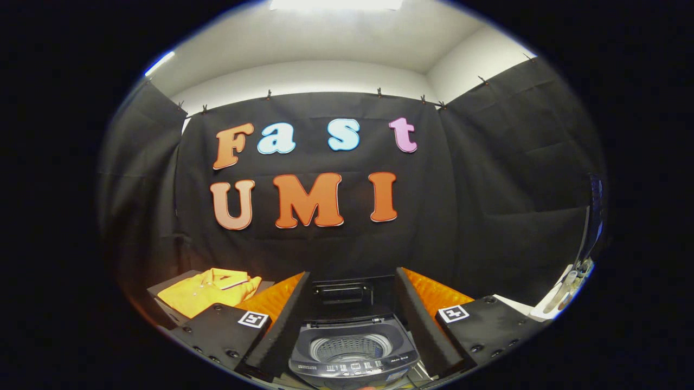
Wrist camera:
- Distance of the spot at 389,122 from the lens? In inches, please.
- 42.3 inches
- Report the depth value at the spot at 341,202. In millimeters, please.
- 950 millimeters
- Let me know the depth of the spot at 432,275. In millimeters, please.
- 1036 millimeters
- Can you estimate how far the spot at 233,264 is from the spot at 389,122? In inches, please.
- 58.3 inches
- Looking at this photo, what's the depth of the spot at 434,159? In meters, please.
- 1.094 meters
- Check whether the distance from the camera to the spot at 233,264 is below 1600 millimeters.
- yes
